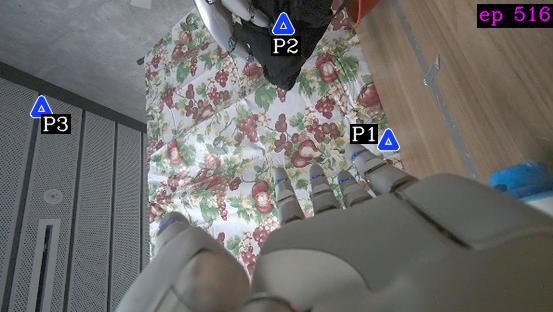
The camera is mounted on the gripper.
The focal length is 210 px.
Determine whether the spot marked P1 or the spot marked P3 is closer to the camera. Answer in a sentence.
Pretty sure it's the spot marked P1.
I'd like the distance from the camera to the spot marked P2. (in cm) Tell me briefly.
Estimated at 36.5 centimeters.
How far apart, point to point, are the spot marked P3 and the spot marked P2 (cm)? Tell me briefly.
150.2 centimeters
